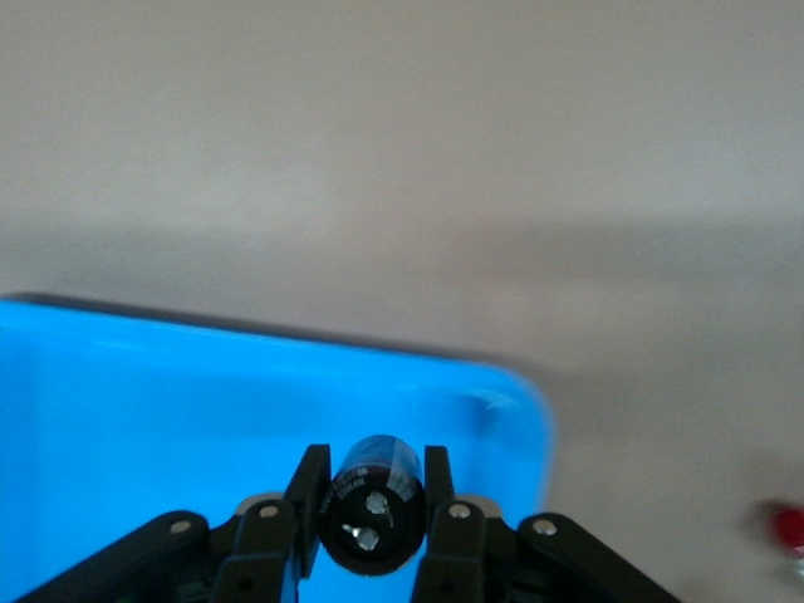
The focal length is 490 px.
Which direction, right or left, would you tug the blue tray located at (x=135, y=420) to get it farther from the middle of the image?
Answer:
left
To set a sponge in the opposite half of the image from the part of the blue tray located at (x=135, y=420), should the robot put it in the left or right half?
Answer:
right
